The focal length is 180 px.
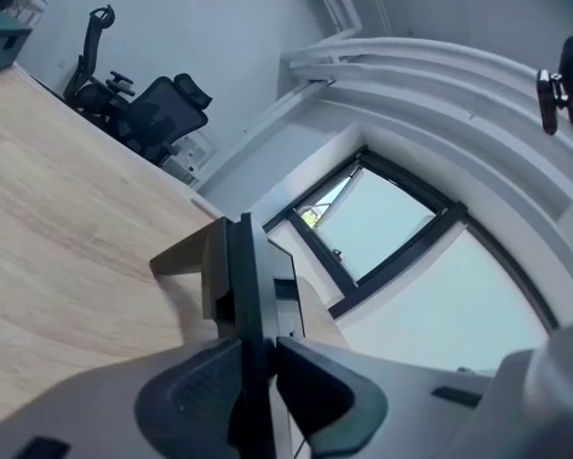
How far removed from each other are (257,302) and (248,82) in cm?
226.3

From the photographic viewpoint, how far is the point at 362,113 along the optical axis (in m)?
1.352

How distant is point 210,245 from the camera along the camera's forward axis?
0.363 feet

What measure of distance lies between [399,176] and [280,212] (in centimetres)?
94.0

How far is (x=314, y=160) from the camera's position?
1368 mm

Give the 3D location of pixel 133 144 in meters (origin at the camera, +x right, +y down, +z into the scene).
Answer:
(-1.019, -0.626, 0.956)

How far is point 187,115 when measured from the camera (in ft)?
3.565

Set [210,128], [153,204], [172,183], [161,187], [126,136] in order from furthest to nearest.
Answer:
[210,128] > [126,136] > [172,183] > [161,187] > [153,204]

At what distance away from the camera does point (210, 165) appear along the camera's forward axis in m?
1.663

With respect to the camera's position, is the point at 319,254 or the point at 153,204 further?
the point at 319,254

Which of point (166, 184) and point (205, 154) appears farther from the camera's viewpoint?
point (205, 154)

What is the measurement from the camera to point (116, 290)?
9.2 centimetres

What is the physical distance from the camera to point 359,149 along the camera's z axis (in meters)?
1.489

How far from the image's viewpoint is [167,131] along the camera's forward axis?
1017 millimetres

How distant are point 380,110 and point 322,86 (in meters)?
0.654

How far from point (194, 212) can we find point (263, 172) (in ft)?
4.267

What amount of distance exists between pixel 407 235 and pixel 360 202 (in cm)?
47.2

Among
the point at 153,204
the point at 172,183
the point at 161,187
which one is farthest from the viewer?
the point at 172,183

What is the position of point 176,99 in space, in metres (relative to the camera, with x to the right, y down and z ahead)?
(-0.734, -0.950, 1.024)

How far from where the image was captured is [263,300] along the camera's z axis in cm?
9.8

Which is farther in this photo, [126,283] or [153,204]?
[153,204]

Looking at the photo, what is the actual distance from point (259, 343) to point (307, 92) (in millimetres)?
2025

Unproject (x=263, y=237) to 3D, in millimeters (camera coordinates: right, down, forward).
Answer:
(-15, 5, 118)
